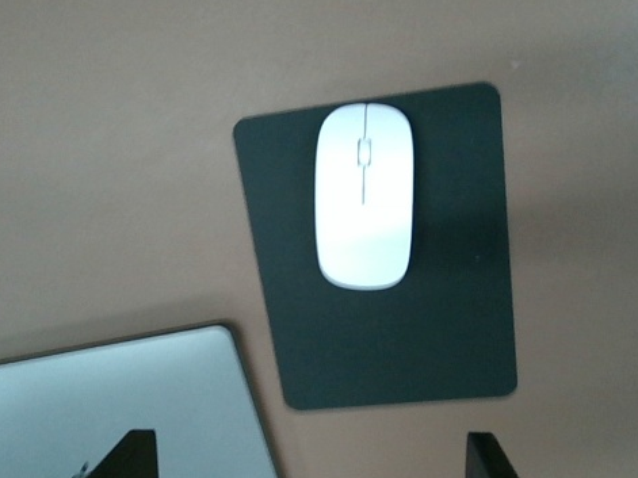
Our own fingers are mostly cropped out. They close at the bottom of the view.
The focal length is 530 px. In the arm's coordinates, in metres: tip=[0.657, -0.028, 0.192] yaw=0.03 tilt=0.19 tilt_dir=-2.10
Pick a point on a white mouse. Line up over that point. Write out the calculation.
White mouse: at (365, 138)
Where the gripper would land: (355, 288)
Offset right in the picture ≈ 0.008 m
Offset up in the picture ≈ 0.094 m
Picture right, in the arm's axes = (cos(yaw), sin(yaw)) = (cos(0.03), sin(0.03)) = (1.000, 0.030)
Picture up, in the arm's axes = (-sin(yaw), cos(yaw)) = (-0.030, 1.000)
Move = offset right × picture right + offset up × picture up = 0.008 × (1.000, 0.030) + 0.094 × (-0.030, 1.000) = (0.005, 0.094) m
New position = tip + move = (0.657, -0.028) + (0.005, 0.094) = (0.662, 0.066) m
Distance to move = √(0.005² + 0.094²) = 0.094 m
Lined up already (within 0.02 m)? 0.094 ≥ 0.02, so no
